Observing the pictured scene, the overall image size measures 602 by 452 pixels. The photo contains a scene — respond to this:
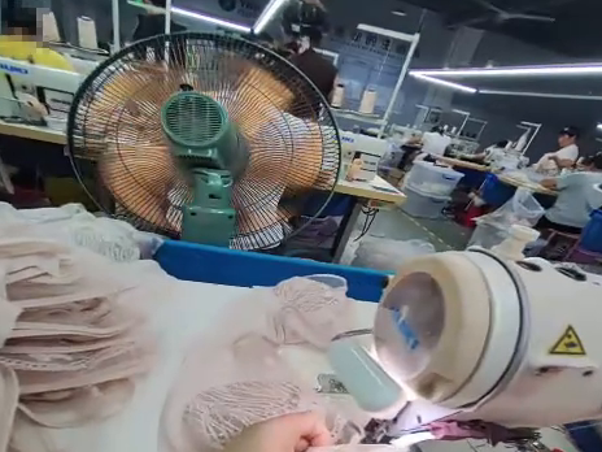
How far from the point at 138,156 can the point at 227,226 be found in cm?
25.7

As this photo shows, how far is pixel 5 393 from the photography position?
0.240 metres

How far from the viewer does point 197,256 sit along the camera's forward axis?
722 mm

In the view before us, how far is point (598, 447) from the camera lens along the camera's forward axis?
0.356 meters

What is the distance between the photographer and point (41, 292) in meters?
0.310

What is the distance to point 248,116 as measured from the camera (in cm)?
90.9

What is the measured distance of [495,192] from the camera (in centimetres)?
441.5

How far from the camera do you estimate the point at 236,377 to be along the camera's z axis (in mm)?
362

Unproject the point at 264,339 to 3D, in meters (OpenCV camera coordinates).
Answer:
(-0.040, 0.159, 0.415)

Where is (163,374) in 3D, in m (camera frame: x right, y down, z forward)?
(-0.129, 0.179, 0.349)

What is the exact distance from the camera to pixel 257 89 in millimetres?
933

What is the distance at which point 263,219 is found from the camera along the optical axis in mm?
920

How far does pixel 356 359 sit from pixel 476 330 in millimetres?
87

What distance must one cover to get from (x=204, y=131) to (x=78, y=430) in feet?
1.838

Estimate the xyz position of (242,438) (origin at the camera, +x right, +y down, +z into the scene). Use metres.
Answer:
(-0.038, 0.172, 0.220)
